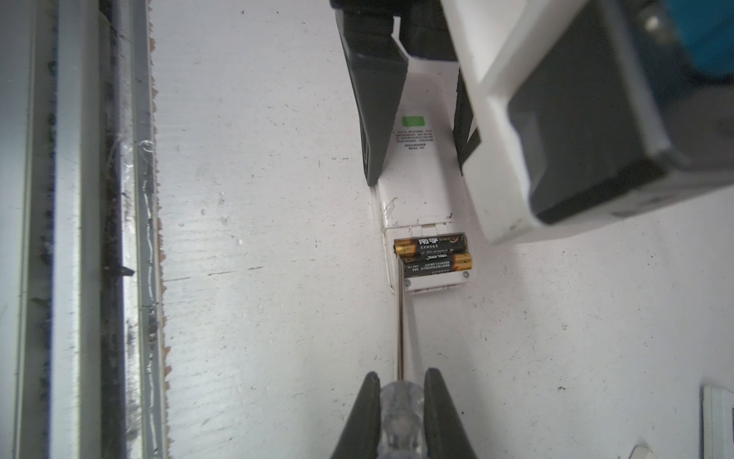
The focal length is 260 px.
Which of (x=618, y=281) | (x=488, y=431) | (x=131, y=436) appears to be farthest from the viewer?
(x=618, y=281)

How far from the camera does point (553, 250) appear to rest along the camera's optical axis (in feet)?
0.649

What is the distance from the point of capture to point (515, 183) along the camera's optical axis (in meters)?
0.064

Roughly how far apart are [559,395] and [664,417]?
11.3 centimetres

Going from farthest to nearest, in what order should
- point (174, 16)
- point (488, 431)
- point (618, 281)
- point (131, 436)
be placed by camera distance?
point (618, 281), point (174, 16), point (488, 431), point (131, 436)

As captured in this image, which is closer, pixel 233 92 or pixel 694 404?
pixel 233 92

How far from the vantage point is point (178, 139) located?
155mm

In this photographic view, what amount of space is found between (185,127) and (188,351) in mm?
112

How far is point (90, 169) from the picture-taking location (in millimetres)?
142

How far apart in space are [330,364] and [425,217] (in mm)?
92

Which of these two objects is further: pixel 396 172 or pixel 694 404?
pixel 694 404

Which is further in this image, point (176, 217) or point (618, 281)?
point (618, 281)

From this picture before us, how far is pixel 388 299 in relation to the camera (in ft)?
0.515

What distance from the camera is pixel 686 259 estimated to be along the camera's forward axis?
24.0cm

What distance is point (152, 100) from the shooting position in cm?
15.8

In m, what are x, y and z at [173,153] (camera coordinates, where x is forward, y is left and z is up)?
(0.153, 0.103, 0.038)

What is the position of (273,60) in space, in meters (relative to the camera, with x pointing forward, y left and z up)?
(0.182, 0.060, 0.104)

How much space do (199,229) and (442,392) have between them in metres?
0.138

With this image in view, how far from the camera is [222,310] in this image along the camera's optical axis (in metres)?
0.138

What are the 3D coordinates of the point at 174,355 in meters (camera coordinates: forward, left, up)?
(0.129, 0.089, -0.055)

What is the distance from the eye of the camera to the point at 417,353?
0.152 m

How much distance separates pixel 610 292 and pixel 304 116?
27.5cm

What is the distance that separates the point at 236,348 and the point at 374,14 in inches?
5.95
